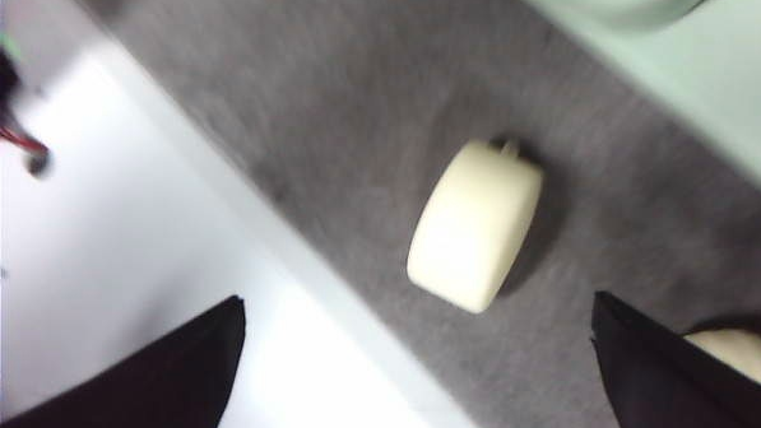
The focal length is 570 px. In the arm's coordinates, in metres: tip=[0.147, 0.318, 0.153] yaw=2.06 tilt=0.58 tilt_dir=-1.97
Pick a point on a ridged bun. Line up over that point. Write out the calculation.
Ridged bun: at (752, 361)
Spot straight below the gripper: (532, 267)
Offset right in the image ≈ 0.076 m
Offset up in the image ≈ -0.026 m
Image right, in the arm's axes = (cos(yaw), sin(yaw)) = (cos(2.06), sin(2.06)) = (-0.470, 0.883)
Image up, in the arm's axes = (-sin(yaw), cos(yaw)) = (-0.883, -0.470)
Move = offset right * image right + offset up * image up = 0.076 * (-0.470, 0.883) + (-0.026) * (-0.883, -0.470) = (-0.013, 0.079) m
Target = tip + move = (0.147, 0.318) + (-0.013, 0.079) = (0.134, 0.397) m
Length of the move = sqrt((-0.013)^2 + 0.079^2) = 0.080 m
Lined up before moving (within 0.02 m)? 0.080 >= 0.02, so no
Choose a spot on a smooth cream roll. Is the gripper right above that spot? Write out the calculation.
Smooth cream roll: at (474, 224)
Spot straight below the gripper: (532, 267)
Offset right in the image ≈ -0.013 m
Offset up in the image ≈ 0.017 m
Image right, in the arm's axes = (cos(yaw), sin(yaw)) = (cos(2.06), sin(2.06)) = (-0.470, 0.883)
Image up, in the arm's axes = (-sin(yaw), cos(yaw)) = (-0.883, -0.470)
Move = offset right * image right + offset up * image up = -0.013 * (-0.470, 0.883) + 0.017 * (-0.883, -0.470) = (-0.009, -0.019) m
Target = tip + move = (0.147, 0.318) + (-0.009, -0.019) = (0.138, 0.299) m
Length of the move = sqrt((-0.009)^2 + (-0.019)^2) = 0.021 m
Lined up (within 0.02 m)? 0.021 >= 0.02, so no
